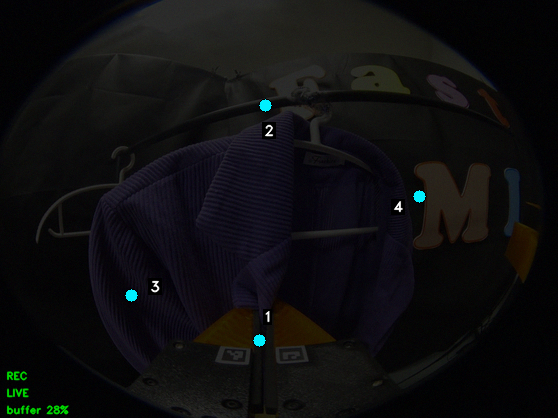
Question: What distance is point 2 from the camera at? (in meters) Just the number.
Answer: 0.189

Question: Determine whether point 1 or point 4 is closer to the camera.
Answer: point 1

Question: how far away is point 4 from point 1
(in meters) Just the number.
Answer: 0.572

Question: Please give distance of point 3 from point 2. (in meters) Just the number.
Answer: 0.256

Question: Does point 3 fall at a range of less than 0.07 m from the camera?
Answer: No.

